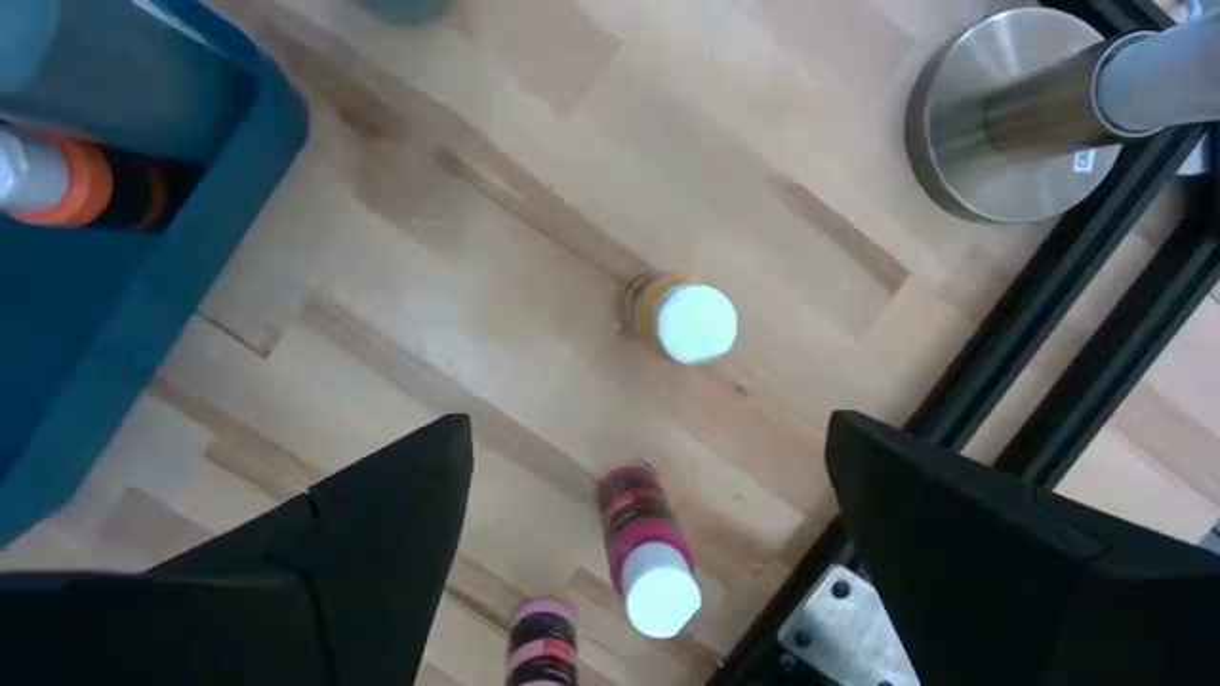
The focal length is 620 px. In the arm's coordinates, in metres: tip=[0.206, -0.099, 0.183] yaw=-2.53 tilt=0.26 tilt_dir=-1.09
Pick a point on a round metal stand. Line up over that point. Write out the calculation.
Round metal stand: at (1011, 183)
Spot straight below the gripper: (616, 334)
Gap right in the picture ≈ 0.188 m
Gap up in the picture ≈ 0.072 m
Picture right, in the arm's axes = (cos(yaw), sin(yaw)) = (cos(-2.53), sin(-2.53)) = (-0.819, -0.574)
Picture up, in the arm's axes = (-sin(yaw), cos(yaw)) = (0.574, -0.819)
Move = gap right * picture right + gap up * picture up = 0.188 * (-0.819, -0.574) + 0.072 * (0.574, -0.819) = (-0.113, -0.167) m
New position = tip + move = (0.206, -0.099) + (-0.113, -0.167) = (0.093, -0.266) m
Distance to move = sqrt((-0.113)^2 + (-0.167)^2) = 0.202 m
Lined up to begin with (within 0.02 m)? 0.202 >= 0.02, so no
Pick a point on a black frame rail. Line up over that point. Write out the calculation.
Black frame rail: at (1175, 282)
Spot straight below the gripper: (616, 334)
Gap right in the picture ≈ 0.276 m
Gap up in the picture ≈ 0.025 m
Picture right, in the arm's axes = (cos(yaw), sin(yaw)) = (cos(-2.53), sin(-2.53)) = (-0.819, -0.574)
Picture up, in the arm's axes = (-sin(yaw), cos(yaw)) = (0.574, -0.819)
Move = gap right * picture right + gap up * picture up = 0.276 * (-0.819, -0.574) + 0.025 * (0.574, -0.819) = (-0.212, -0.179) m
New position = tip + move = (0.206, -0.099) + (-0.212, -0.179) = (-0.006, -0.278) m
Distance to move = sqrt((-0.212)^2 + (-0.179)^2) = 0.277 m
Lined up to begin with (within 0.02 m)? 0.277 >= 0.02, so no
